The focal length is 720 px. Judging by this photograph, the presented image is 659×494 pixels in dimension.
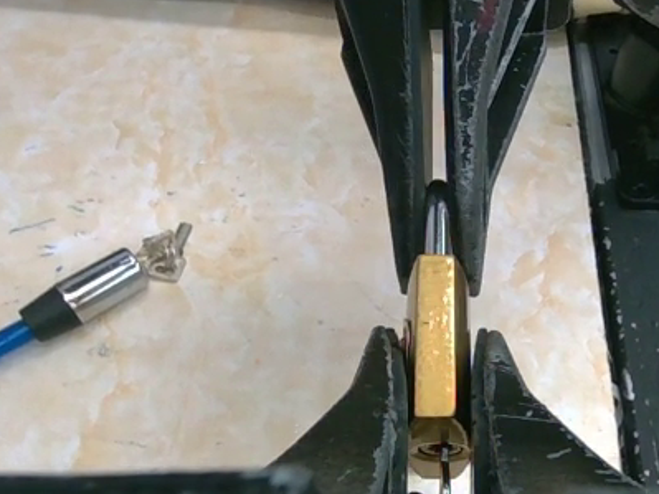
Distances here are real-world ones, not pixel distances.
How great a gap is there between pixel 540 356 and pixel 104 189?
0.28 meters

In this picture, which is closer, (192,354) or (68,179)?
(192,354)

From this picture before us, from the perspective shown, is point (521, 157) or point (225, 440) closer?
point (225, 440)

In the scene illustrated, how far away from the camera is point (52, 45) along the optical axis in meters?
0.55

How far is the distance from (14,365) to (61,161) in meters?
0.15

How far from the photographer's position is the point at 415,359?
120 millimetres

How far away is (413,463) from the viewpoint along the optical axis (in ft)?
0.40

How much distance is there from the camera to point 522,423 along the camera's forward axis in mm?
91

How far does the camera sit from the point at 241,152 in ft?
1.56

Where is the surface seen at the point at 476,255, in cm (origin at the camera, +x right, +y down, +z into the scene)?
(3.0, 0.2, 14.4)

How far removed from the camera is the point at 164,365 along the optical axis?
0.38 meters

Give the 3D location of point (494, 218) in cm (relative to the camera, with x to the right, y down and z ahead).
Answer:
(10.2, -1.7, 42.9)

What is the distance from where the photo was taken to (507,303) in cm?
39.2

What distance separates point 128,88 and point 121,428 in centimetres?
25.4

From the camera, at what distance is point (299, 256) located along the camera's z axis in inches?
16.55

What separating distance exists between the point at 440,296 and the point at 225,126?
0.39 metres

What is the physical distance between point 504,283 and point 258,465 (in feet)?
0.54

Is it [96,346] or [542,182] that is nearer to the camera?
[96,346]

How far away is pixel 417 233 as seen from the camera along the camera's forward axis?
14.4cm

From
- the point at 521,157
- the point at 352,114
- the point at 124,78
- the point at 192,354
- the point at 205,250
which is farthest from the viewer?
the point at 124,78

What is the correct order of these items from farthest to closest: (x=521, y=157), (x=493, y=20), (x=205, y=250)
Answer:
1. (x=521, y=157)
2. (x=205, y=250)
3. (x=493, y=20)

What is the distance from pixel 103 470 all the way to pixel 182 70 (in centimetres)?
29.1

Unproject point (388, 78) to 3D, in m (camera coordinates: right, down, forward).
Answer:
(0.012, -0.033, 0.139)
